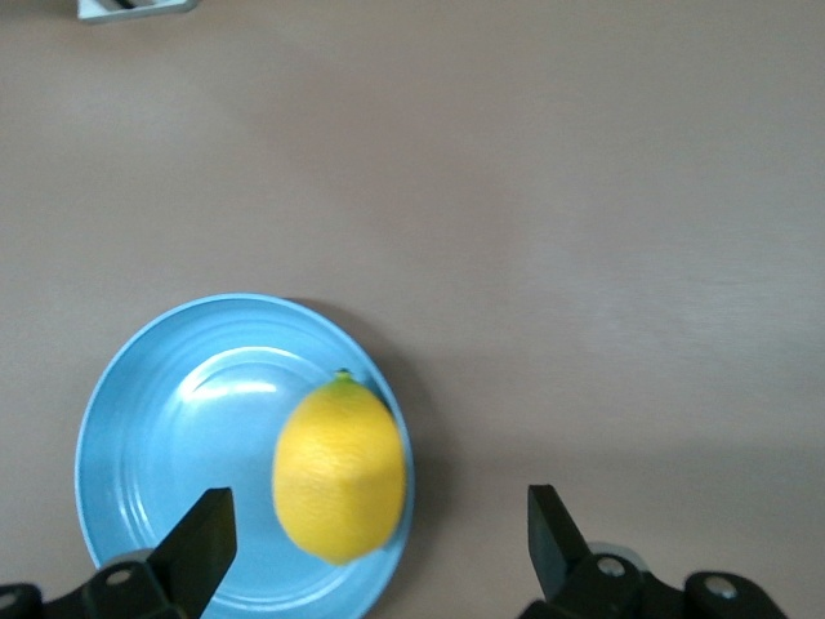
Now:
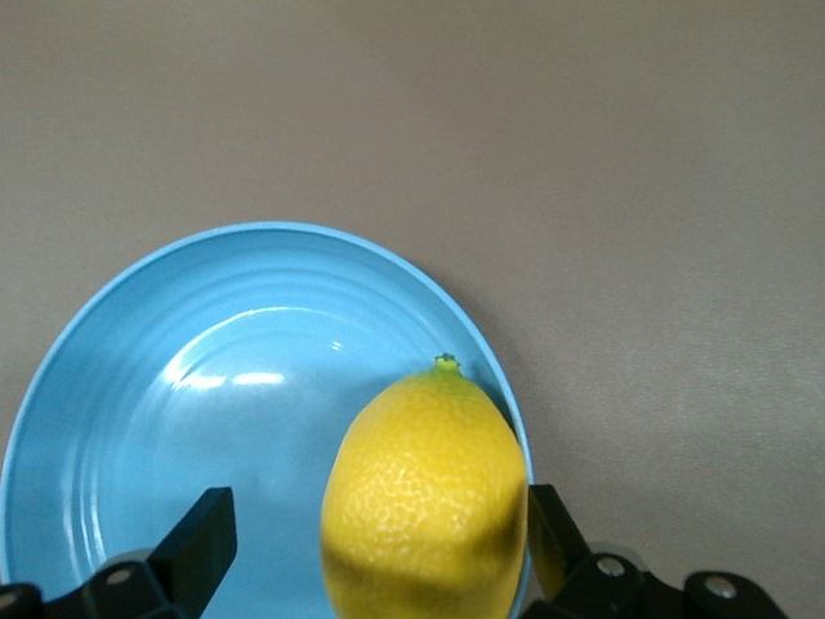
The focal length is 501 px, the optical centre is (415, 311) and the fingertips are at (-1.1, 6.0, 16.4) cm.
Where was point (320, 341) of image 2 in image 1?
[270, 367]
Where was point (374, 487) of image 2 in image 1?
[295, 461]
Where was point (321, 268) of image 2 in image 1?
[261, 320]
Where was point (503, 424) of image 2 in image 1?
[379, 409]
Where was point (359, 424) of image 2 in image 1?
[288, 423]
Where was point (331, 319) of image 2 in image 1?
[274, 352]
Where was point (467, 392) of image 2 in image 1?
[352, 393]
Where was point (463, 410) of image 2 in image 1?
[346, 406]
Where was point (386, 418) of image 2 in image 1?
[300, 418]
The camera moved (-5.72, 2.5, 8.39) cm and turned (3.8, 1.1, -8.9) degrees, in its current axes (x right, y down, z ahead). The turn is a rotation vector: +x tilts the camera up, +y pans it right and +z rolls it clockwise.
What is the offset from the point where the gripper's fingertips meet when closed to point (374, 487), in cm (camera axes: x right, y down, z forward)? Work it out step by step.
Match in image 1: (295, 461)
Lens distortion: small
With the camera's turn undone = (295, 461) rotated by (-3.8, -1.1, 8.9) degrees = (257, 477)
Disparity in x = 257 - 374 = -117 px
Pixels from centre = 257 - 415 = -158 px
Depth = (focal length * move right - pixels from centre * move ahead) / disparity = (501 * (-5.72) - (-158) * 8.39) / (-117) = (-2865.72 - (-1325.62)) / (-117) = -1540.1 / (-117) = 13.2 cm
Right of the camera = (x - centre x) * depth / focal length = (374 - 415) * 13.2 / 501 = -1.1 cm
Down from the camera = (y - centre y) * depth / focal length = (487 - 311) * 13.2 / 501 = 4.6 cm
From the fingertips = (right, down, depth) - fingertips = (-1.1, 4.6, 13.2) - (-1.1, 6.0, 16.4) = (0.0, -1.4, -3.2) cm
Would closing now pinch that exact spot? maybe
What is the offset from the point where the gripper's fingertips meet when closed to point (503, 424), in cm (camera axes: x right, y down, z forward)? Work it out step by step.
Match in image 1: (379, 409)
Lens distortion: small
With the camera's turn undone = (379, 409) rotated by (-3.8, -1.1, 8.9) degrees = (351, 436)
Disparity in x = 351 - 503 = -152 px
Pixels from centre = 351 - 415 = -64 px
Depth = (focal length * move right - pixels from centre * move ahead) / disparity = (501 * (-5.72) - (-64) * 8.39) / (-152) = (-2865.72 - (-536.96)) / (-152) = -2328.76 / (-152) = 15.3 cm
Right of the camera = (x - centre x) * depth / focal length = (503 - 415) * 15.3 / 501 = 2.7 cm
Down from the camera = (y - centre y) * depth / focal length = (424 - 311) * 15.3 / 501 = 3.5 cm
From the fingertips = (right, down, depth) - fingertips = (2.7, 3.5, 15.3) - (-1.1, 6.0, 16.4) = (3.8, -2.5, -1.1) cm
Would closing now pinch that exact spot? no
